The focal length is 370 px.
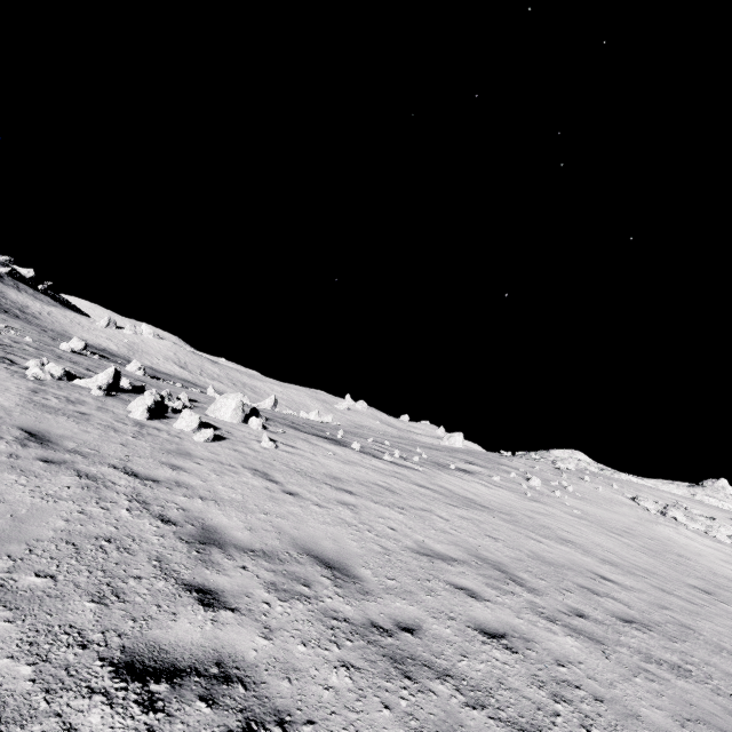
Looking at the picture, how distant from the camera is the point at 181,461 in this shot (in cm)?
775

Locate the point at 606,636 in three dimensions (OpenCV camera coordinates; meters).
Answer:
(3.97, 4.46, 6.04)

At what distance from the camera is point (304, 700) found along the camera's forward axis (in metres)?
2.89

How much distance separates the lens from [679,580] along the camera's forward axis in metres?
12.1

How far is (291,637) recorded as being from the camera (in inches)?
139

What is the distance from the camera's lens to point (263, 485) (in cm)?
783

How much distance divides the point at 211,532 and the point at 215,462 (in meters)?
3.56

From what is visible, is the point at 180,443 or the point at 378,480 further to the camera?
the point at 378,480

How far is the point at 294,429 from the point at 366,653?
13.9 m

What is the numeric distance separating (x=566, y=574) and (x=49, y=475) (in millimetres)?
10424

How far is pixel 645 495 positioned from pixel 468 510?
2399 cm

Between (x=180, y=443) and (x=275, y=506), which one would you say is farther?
(x=180, y=443)

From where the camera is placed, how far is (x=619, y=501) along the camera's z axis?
2314 centimetres

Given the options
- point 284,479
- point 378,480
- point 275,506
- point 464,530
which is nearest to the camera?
point 275,506

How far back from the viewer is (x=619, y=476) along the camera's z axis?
36.5m

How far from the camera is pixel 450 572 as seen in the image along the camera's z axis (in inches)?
255

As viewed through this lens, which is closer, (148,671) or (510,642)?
(148,671)

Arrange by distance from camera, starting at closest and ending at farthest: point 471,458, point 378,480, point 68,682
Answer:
point 68,682 → point 378,480 → point 471,458

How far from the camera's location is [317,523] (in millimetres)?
6707

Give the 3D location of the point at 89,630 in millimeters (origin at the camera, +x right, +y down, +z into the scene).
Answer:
(-2174, 2084, 2881)

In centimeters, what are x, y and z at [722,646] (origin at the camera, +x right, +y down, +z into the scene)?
(726, 572, 745)

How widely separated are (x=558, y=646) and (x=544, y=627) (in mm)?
457

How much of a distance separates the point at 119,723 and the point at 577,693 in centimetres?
462
